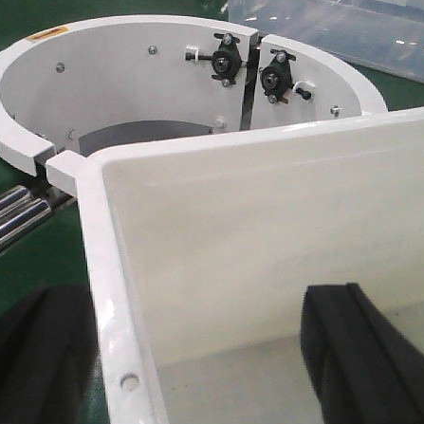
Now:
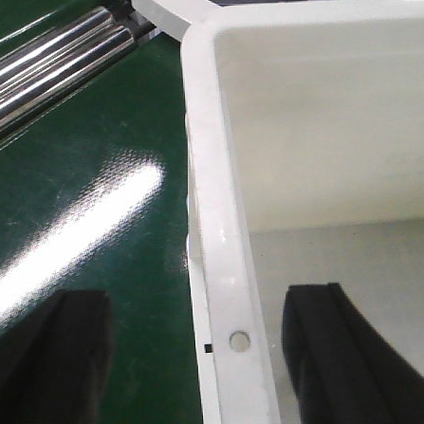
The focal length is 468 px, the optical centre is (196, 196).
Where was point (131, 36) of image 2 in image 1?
[48, 206]
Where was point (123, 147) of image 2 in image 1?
hidden
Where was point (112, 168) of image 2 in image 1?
hidden
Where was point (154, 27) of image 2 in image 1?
[70, 197]
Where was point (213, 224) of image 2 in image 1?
[105, 295]
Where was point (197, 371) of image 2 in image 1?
out of view
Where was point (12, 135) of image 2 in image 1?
out of view
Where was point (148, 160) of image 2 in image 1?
hidden
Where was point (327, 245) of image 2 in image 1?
[247, 364]
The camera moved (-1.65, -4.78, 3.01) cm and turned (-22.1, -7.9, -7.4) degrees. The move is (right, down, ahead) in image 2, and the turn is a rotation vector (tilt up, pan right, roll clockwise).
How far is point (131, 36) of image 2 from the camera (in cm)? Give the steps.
In image 1: (48, 206)
Lens distortion: small
Without the rotation = (48, 206) rotated by (22.1, 7.9, 7.4) degrees = (121, 4)
Shift in y = 4 - 36 = -32 px
Pixels from centre = 4 - 196 = -192 px
Depth = (focal length * move down - pixels from centre * move ahead) / shift = (468 * (-4.78) - (-192) * 3.01) / (-32) = (-2237.04 - (-577.92)) / (-32) = -1659.12 / (-32) = 51.8 cm
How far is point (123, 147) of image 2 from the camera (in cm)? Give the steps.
In image 1: hidden, so can't triangulate
Depth ≈ 44.7 cm
